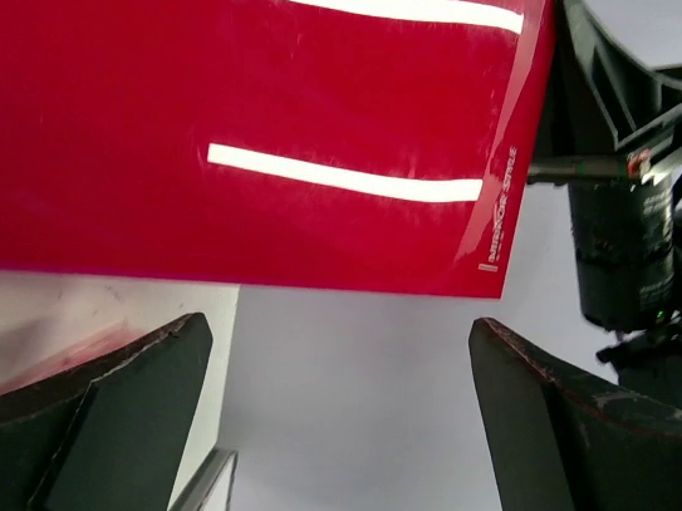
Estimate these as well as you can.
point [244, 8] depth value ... 13.5 cm
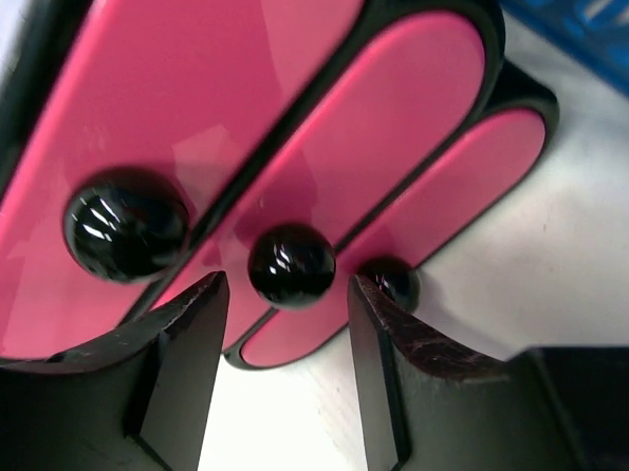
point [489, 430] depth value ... 4.4 cm
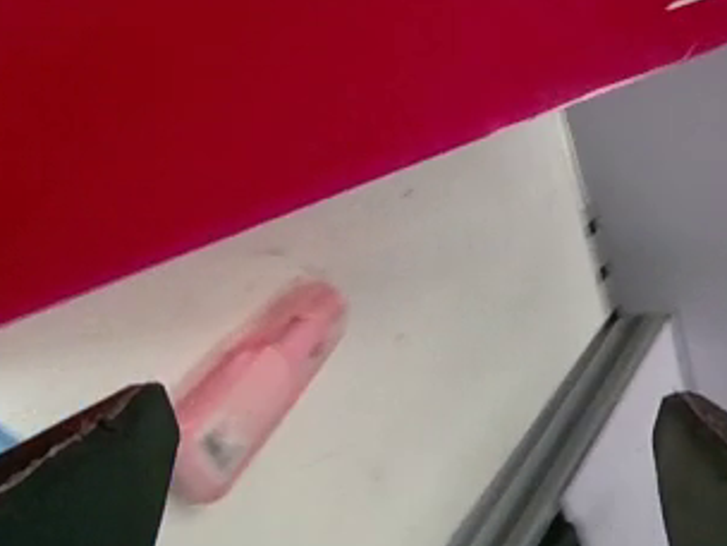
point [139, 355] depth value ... 25.4 cm
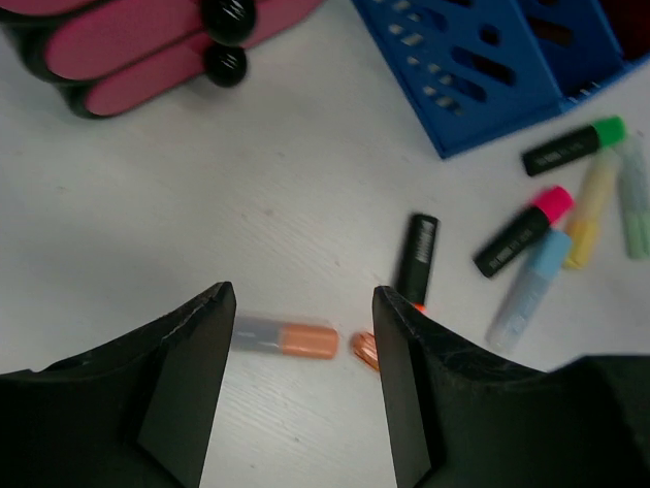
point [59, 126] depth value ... 27.3 cm
